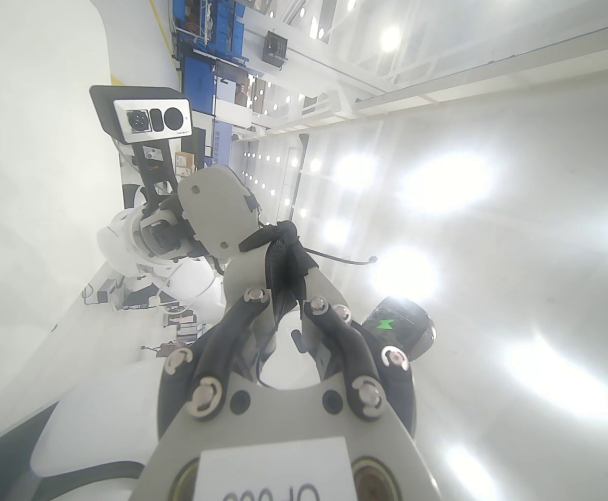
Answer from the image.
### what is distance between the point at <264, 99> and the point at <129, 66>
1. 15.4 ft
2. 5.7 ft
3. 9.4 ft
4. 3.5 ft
1

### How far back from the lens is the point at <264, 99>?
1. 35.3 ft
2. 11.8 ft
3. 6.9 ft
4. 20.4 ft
4

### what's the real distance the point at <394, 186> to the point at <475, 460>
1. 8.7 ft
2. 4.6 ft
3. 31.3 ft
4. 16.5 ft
4

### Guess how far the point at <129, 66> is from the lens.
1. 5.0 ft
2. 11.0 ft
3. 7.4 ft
3

